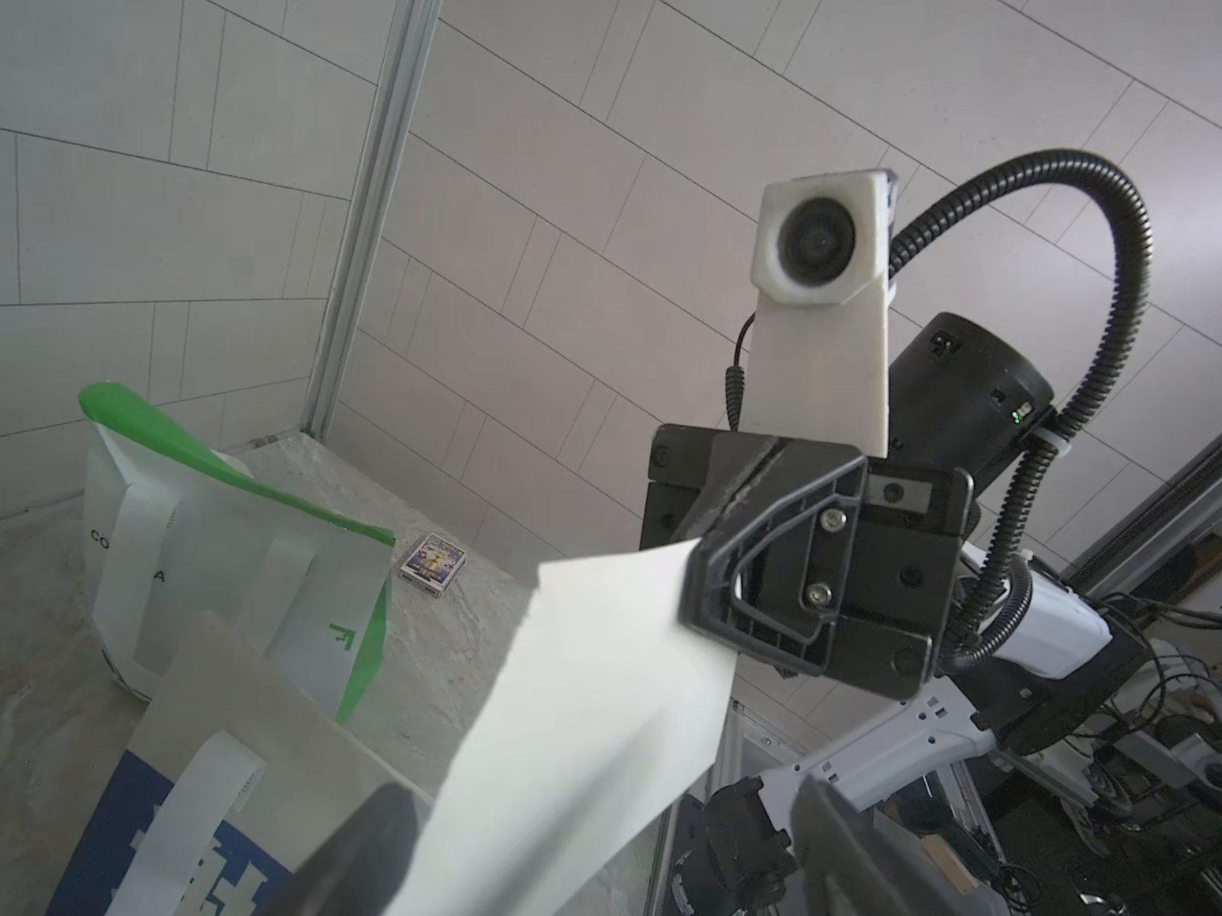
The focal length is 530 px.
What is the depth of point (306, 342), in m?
0.763
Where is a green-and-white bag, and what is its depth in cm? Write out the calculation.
Pixel: (201, 523)
Edges: (83, 537), (390, 566)
Apparent size = √((390 - 83)² + (566 - 537)²) = 308 px
Real size ≈ 20.5 cm
Depth = focal length × real size / apparent size = 530 × 20.5 / 308 = 35.3 cm
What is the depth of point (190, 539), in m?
0.340
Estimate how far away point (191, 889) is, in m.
0.249
